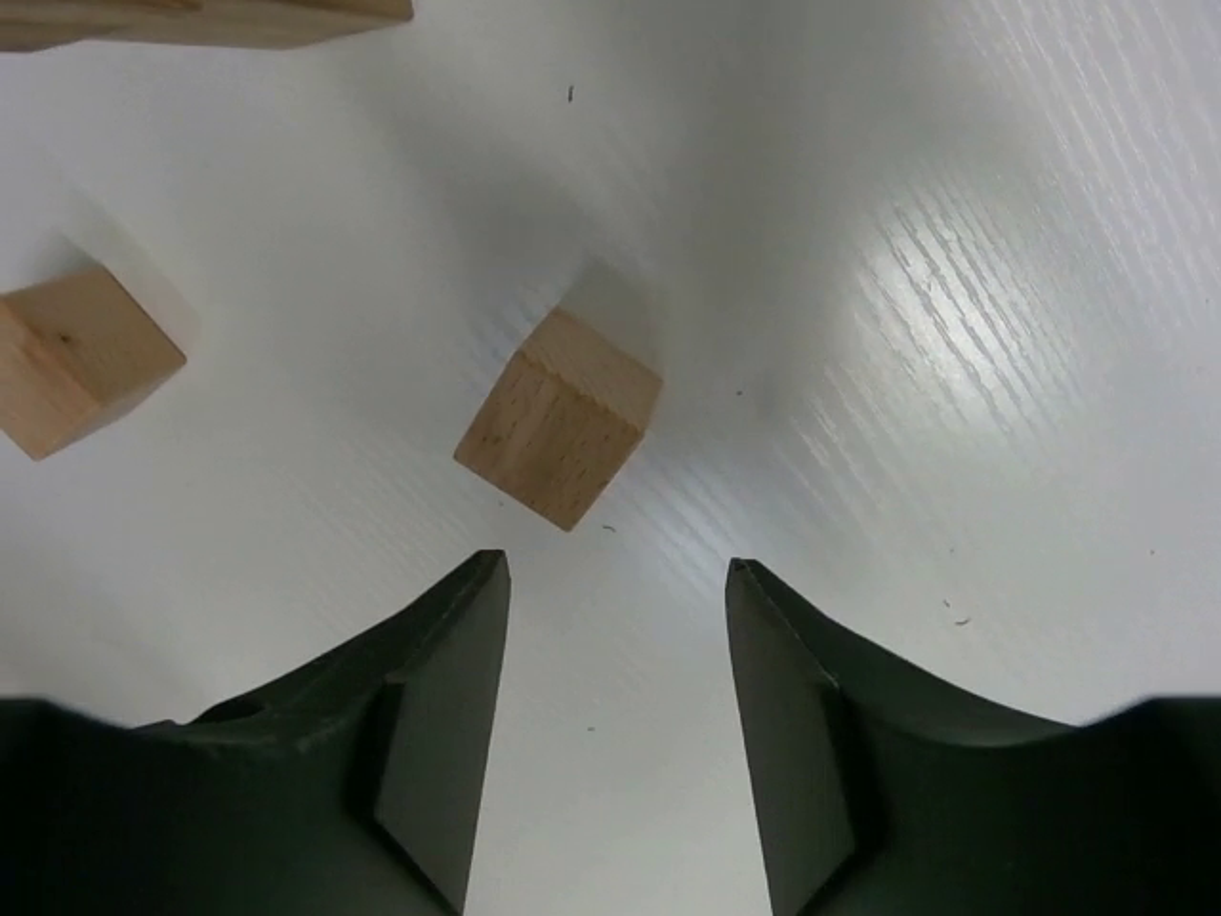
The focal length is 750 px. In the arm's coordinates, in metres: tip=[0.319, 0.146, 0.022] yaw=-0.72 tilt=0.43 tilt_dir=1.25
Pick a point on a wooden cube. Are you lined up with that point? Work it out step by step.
Wooden cube: pixel (565, 415)
Where the gripper would land: (640, 483)
Error right in the image ~ -0.011 m
Error up in the image ~ 0.030 m
Image right, in the arm's axes = (cos(yaw), sin(yaw)) = (cos(-0.72), sin(-0.72)) = (0.752, -0.659)
Image up, in the arm's axes = (-sin(yaw), cos(yaw)) = (0.659, 0.752)
Move = error right * image right + error up * image up = -0.011 * (0.752, -0.659) + 0.030 * (0.659, 0.752) = (0.011, 0.030) m
Goal = tip + move = (0.319, 0.146) + (0.011, 0.030) = (0.330, 0.176) m
Length of the move = sqrt(0.011**2 + 0.030**2) = 0.032 m
Lined up (within 0.02 m)? 0.032 >= 0.02, so no
